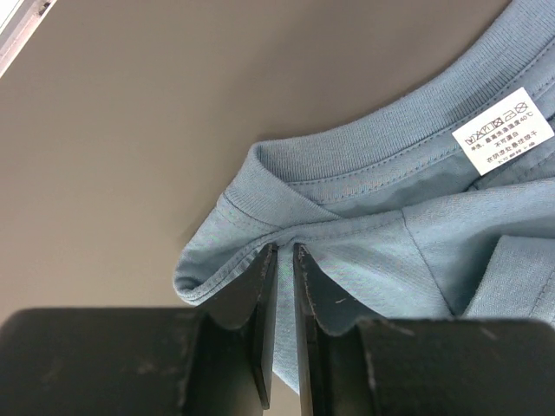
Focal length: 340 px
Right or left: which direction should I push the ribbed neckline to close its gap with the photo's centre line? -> left
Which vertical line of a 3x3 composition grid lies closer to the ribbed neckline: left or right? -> right
